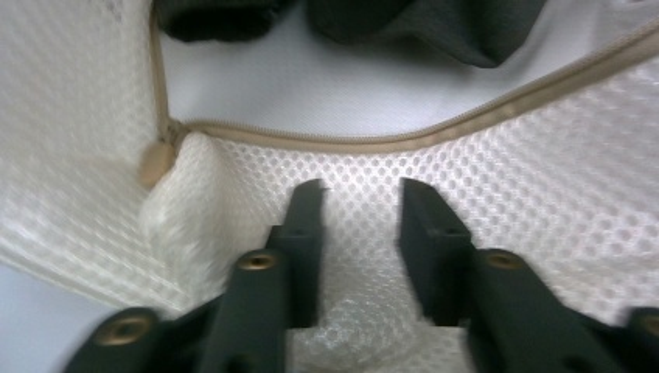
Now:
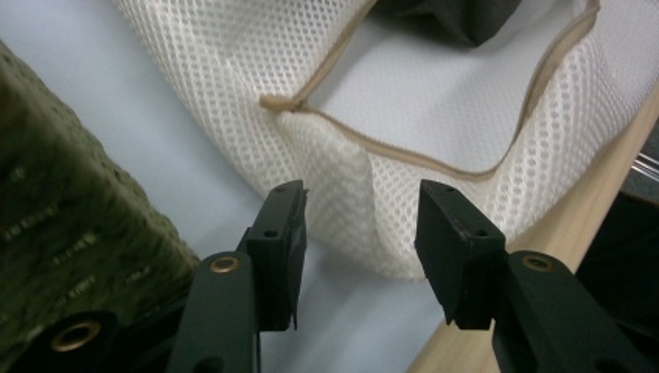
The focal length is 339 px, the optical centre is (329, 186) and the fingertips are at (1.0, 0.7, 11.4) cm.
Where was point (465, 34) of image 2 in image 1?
[476, 48]
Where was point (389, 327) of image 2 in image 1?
out of view
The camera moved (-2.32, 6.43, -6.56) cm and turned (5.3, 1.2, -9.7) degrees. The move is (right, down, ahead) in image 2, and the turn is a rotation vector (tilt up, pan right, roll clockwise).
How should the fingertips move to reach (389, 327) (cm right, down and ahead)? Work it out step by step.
Match in image 1: out of view, so can't triangulate
Depth ≈ 12.5 cm
Right of the camera = (x - centre x) × depth / focal length = (389 - 329) × 12.5 / 339 = 2.2 cm
Down from the camera = (y - centre y) × depth / focal length = (327 - 186) × 12.5 / 339 = 5.2 cm
From the fingertips = (right, down, depth) - fingertips = (2.2, 5.2, 12.5) - (1.0, 0.7, 11.4) = (1.2, 4.5, 1.1) cm
Is that point where the fingertips would close? no
